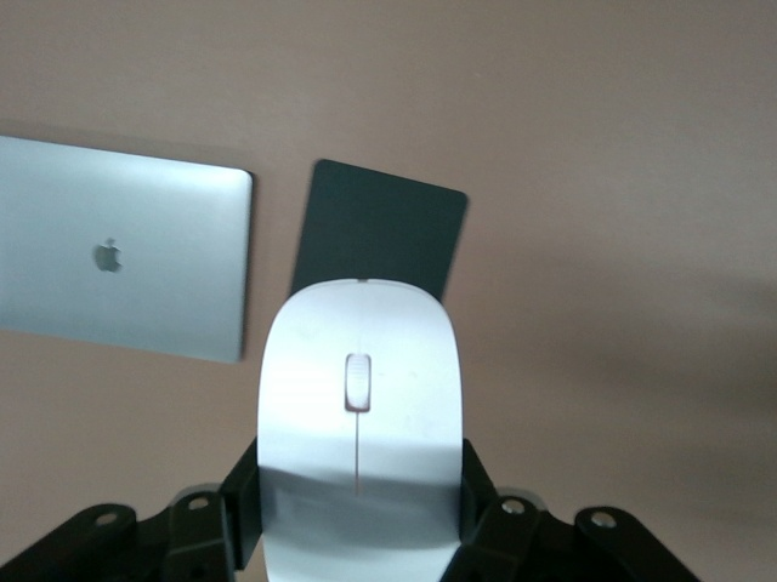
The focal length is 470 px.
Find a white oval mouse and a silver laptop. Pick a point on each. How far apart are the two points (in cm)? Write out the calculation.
White oval mouse: at (359, 429), depth ≈ 13.4 cm
Silver laptop: at (125, 247), depth ≈ 50.2 cm
Offset in the image plane ≈ 29.1 cm
Depth offset = 50.2 - 13.4 = 36.8 cm
Straight-line distance = √(offset in the image plane² + depth offset²) = √(29.1² + 36.8²) = 46.9 cm
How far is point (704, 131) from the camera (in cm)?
45.9
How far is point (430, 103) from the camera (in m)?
0.464
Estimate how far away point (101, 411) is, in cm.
55.5
